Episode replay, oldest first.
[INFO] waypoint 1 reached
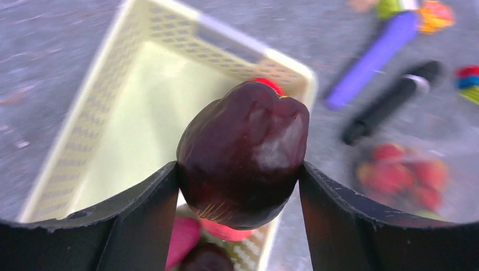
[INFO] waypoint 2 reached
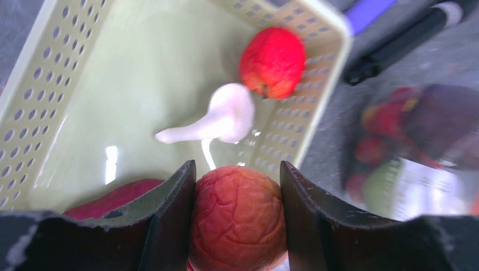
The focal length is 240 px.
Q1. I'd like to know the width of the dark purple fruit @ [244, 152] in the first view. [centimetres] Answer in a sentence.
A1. The span of the dark purple fruit @ [244, 152] in the first view from edge to edge is 6.5 centimeters.

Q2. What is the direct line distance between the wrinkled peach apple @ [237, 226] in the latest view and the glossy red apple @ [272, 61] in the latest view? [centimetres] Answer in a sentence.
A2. distance from the wrinkled peach apple @ [237, 226] in the latest view to the glossy red apple @ [272, 61] in the latest view is roughly 16.0 centimeters

